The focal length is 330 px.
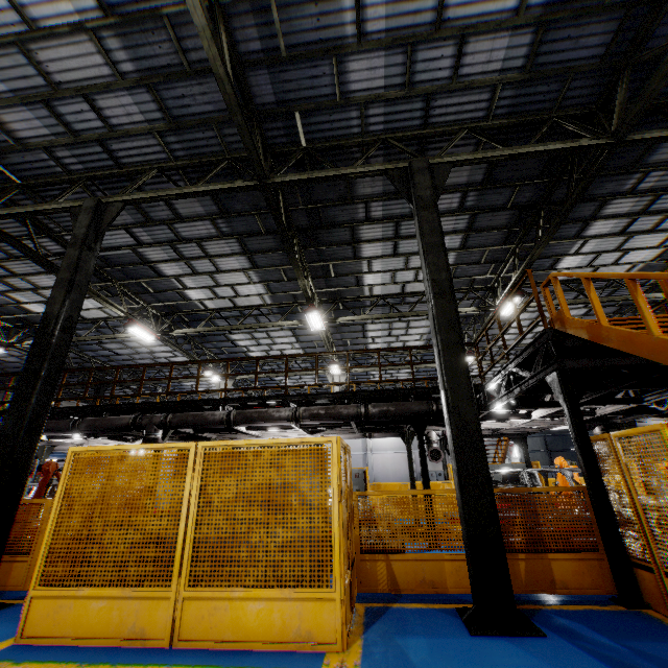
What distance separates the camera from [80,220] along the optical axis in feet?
25.4

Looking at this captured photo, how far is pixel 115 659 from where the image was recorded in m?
3.60

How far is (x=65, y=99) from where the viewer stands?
7027mm

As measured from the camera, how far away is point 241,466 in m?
4.55

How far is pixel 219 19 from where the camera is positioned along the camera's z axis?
567 cm

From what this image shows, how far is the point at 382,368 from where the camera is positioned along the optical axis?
21328 mm

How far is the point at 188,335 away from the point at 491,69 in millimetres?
16861

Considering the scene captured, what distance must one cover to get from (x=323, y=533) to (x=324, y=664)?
1.15 meters

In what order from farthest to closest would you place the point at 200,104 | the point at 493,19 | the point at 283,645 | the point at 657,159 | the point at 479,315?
the point at 479,315, the point at 657,159, the point at 200,104, the point at 493,19, the point at 283,645

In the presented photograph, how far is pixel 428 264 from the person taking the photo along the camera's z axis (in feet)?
20.2

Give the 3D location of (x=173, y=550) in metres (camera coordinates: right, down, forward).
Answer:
(-2.08, 2.81, 4.34)

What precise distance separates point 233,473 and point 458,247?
10653 millimetres

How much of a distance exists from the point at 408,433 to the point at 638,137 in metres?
10.5

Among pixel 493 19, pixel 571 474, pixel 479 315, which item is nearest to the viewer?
pixel 493 19

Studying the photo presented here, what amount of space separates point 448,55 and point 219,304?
481 inches

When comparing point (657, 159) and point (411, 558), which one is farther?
point (657, 159)

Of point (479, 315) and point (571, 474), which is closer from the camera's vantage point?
point (479, 315)

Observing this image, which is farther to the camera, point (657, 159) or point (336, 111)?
point (657, 159)

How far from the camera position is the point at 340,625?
3.72 m

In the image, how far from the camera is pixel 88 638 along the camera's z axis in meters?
3.96

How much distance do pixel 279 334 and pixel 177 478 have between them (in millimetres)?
14107

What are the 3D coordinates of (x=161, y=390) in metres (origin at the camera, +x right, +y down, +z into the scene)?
(-15.14, 4.98, 29.27)

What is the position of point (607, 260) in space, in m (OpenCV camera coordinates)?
(10.57, -2.84, 12.88)
